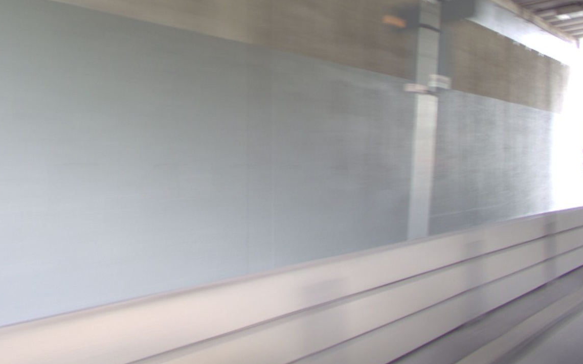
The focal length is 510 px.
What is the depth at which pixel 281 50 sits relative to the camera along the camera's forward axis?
6.07 m

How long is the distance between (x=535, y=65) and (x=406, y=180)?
6.69m

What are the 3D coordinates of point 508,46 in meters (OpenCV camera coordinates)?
(4.66, -2.85, 11.59)

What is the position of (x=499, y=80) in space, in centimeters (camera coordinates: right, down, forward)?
(433, -208, 1126)

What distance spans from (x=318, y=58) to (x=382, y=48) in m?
1.60

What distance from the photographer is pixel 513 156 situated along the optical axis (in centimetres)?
1192

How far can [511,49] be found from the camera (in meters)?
11.7

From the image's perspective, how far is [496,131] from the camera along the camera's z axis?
1126cm

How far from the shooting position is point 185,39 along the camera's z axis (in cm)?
500

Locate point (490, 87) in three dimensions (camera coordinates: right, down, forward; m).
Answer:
(4.02, -1.88, 10.93)

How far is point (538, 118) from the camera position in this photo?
1314cm

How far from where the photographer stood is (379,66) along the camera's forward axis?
7.73 metres

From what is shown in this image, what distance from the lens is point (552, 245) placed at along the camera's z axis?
609 centimetres

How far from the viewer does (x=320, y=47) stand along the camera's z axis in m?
6.67

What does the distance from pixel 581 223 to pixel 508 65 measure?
559cm
